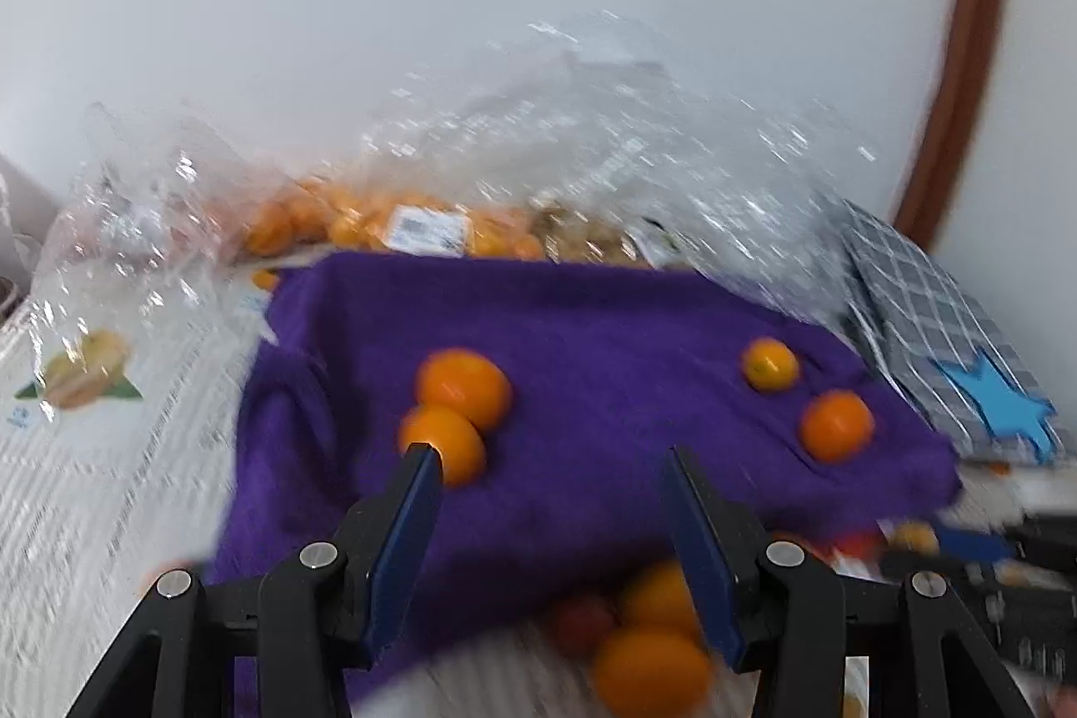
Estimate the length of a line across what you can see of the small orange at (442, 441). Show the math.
Actual size ≈ 3.6 cm
Opposite edges: (407, 415), (481, 471)
Apparent size = √((481 - 407)² + (471 - 415)²) = 93 px
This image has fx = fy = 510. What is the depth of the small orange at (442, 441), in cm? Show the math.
Depth = focal length × actual size / apparent size = 510 × 3.6 / 93 = 19.7 cm
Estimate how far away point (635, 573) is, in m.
0.16
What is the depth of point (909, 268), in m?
0.44
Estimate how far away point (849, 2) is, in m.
0.43
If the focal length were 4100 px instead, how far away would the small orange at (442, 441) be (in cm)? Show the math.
Depth = focal length × actual size / apparent size = 4100 × 3.6 / 93 = 158.7 cm
